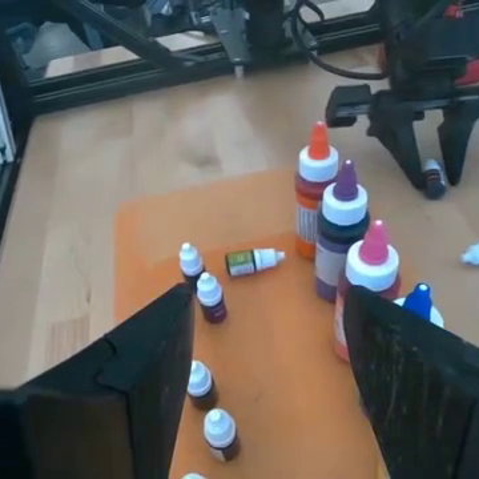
Needed: the hand-frame displacement taking the fingertips to the lid near 221,430. Reply in plain English. About 1.6 cm to the left, 12.7 cm down and 9.0 cm forward.
how far is the small dark bottle near 202,394 off the gripper line vertically in the hand cam
Reply in plain English. Moving 13.0 cm down aligns it.
The small dark bottle near 202,394 is on the left or the right of the end effector? Reply in plain English. Easy: left.
